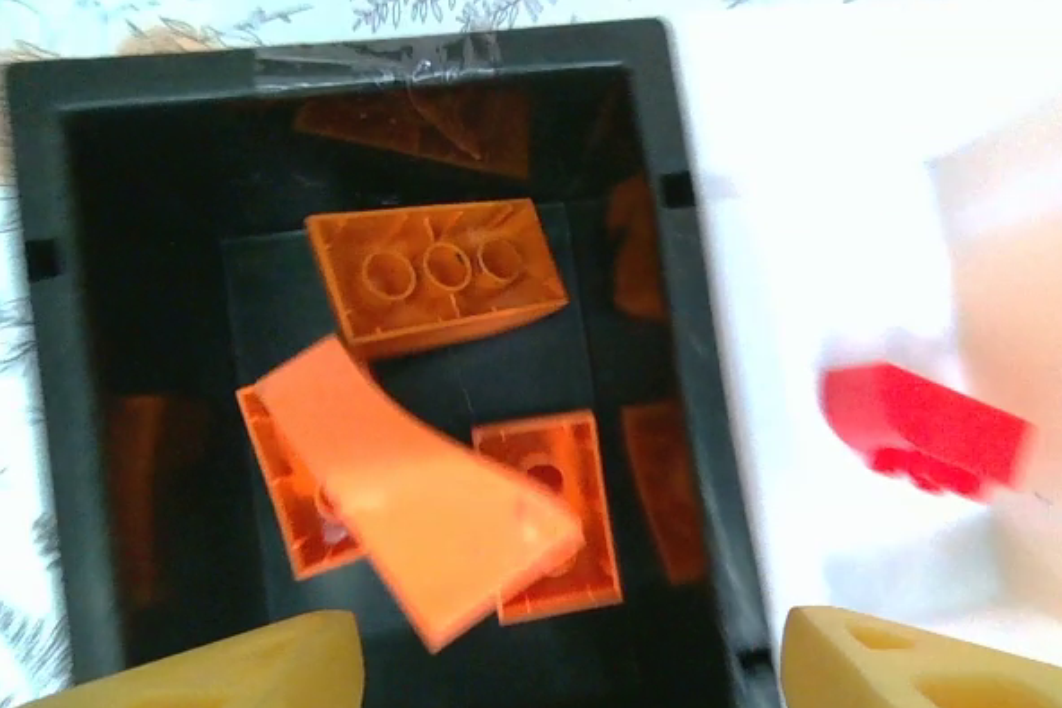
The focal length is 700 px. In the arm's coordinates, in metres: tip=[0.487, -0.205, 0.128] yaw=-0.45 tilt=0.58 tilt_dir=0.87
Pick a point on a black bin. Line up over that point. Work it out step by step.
Black bin: pixel (45, 312)
Where the gripper would land: (534, 578)
Gap right in the image ≈ -0.084 m
Gap up in the image ≈ 0.050 m
Image right, in the arm's axes = (cos(yaw), sin(yaw)) = (cos(-0.45), sin(-0.45)) = (0.900, -0.435)
Image up, in the arm's axes = (-sin(yaw), cos(yaw)) = (0.435, 0.900)
Move = gap right * image right + gap up * image up = -0.084 * (0.900, -0.435) + 0.050 * (0.435, 0.900) = (-0.054, 0.082) m
Goal = tip + move = (0.487, -0.205) + (-0.054, 0.082) = (0.433, -0.123) m
Distance to move = sqrt((-0.054)^2 + 0.082^2) = 0.098 m
Lined up to begin with (within 0.02 m)? 0.098 >= 0.02, so no
